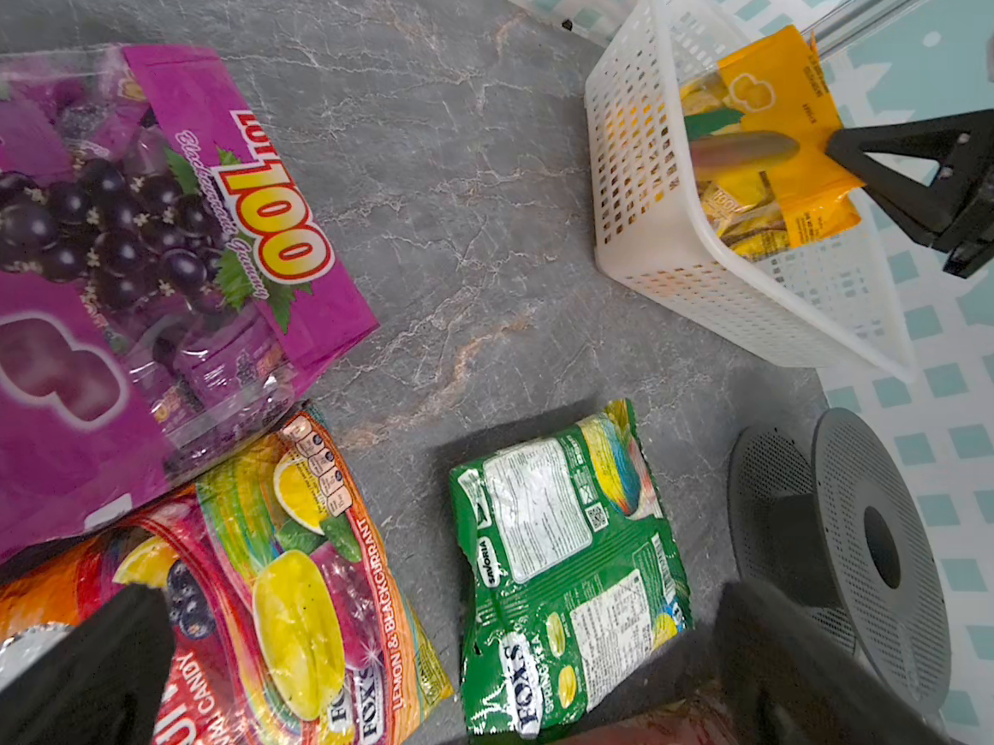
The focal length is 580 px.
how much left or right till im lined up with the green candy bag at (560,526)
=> It's 2.7 inches to the right.
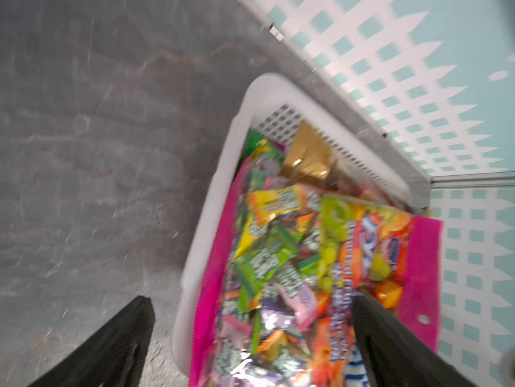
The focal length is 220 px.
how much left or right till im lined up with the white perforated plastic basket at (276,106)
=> It's 1.1 inches to the right.
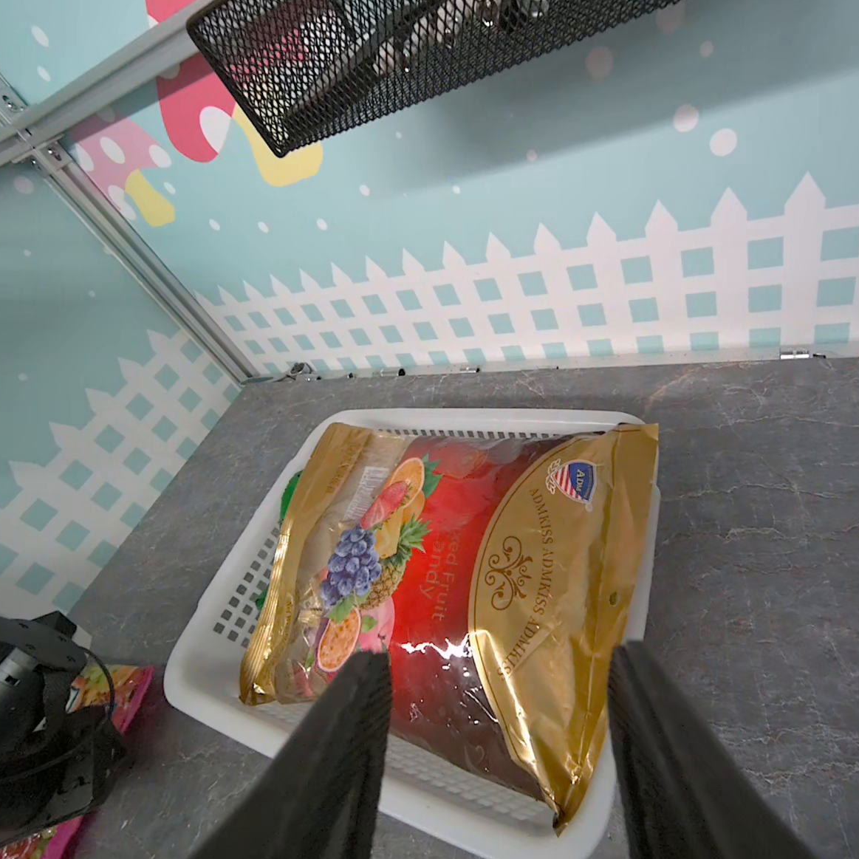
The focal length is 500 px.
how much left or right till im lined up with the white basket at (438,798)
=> It's 1.4 inches to the left.
